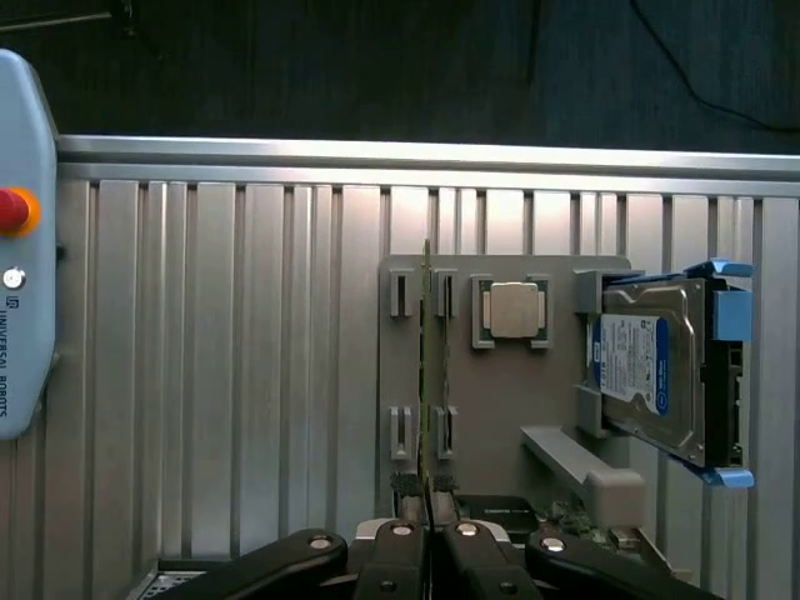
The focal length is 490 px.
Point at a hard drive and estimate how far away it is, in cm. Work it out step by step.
Pixel: (663, 368)
Edges: (665, 279), (665, 450)
Apparent size = 450 - 279 = 171 px
Real size ~ 10.2 cm
Distance = focal length * real size / apparent size = 490 * 10.2 / 171 = 29.2 cm
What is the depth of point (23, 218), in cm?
35.7
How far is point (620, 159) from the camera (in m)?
0.415
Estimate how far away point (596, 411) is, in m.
0.367
